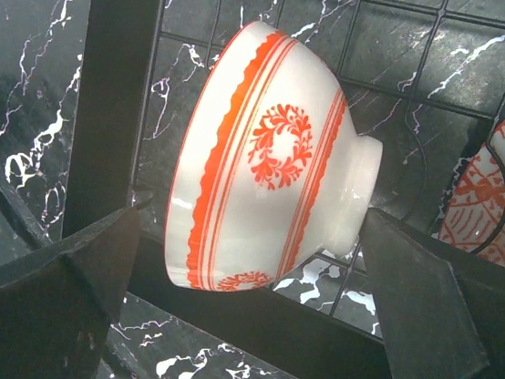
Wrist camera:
Which lateral direction should the end effector move to get clear of the dish rack at pixel <431, 119>?
A: right
B: left
B
left or right: which way does the small red-patterned bowl at pixel <276, 178> go to reach the dish rack at pixel <431, 119>?
A: right
B: left
A
Judging by the image, which way, down or up, should the dish rack at pixel <431, 119> go to reach the small red-patterned bowl at pixel <276, 178>?
A: up
B: down
B
Tell me whether the small red-patterned bowl at pixel <276, 178> has to head closer to the camera or farther from the camera to reach the dish rack at pixel <431, 119>.
A: farther
B: closer
A
